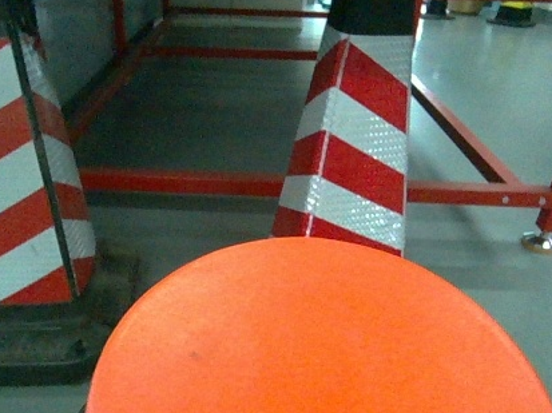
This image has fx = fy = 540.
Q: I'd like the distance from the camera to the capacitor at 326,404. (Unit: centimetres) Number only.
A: 7.1
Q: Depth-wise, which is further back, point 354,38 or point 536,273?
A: point 536,273
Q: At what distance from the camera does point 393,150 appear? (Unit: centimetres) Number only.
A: 82.7
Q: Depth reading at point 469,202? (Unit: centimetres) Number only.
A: 122.8
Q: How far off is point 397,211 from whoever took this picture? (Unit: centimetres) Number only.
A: 86.4
